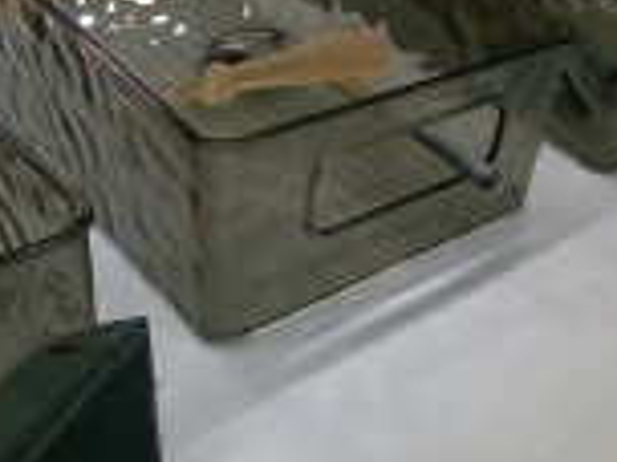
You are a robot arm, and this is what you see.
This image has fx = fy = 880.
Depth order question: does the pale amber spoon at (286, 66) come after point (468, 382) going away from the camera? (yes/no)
Yes
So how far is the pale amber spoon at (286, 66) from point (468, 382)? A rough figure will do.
Roughly 0.16 metres.
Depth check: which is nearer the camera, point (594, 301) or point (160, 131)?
point (160, 131)
